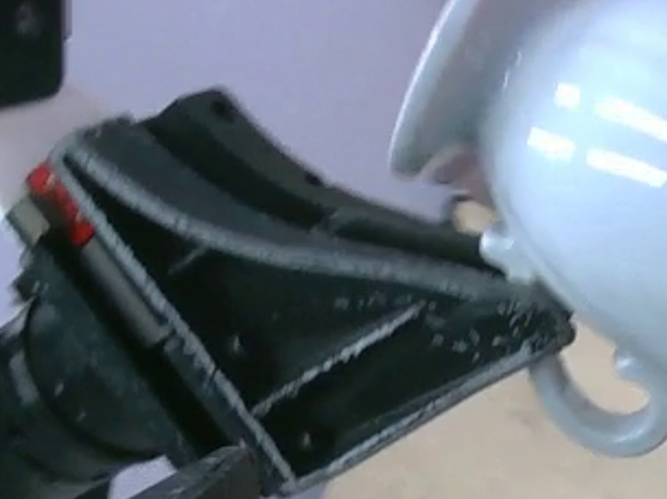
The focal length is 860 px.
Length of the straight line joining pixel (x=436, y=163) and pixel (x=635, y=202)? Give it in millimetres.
About 46 mm
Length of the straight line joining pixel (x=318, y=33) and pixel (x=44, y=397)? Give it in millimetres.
About 557 mm
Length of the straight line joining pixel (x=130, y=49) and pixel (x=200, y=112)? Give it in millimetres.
About 487 mm
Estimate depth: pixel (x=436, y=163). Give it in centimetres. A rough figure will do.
About 18 cm
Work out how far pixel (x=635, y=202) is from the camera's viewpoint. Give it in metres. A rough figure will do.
About 0.15 m
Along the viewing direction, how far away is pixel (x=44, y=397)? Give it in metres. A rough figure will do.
About 0.25 m
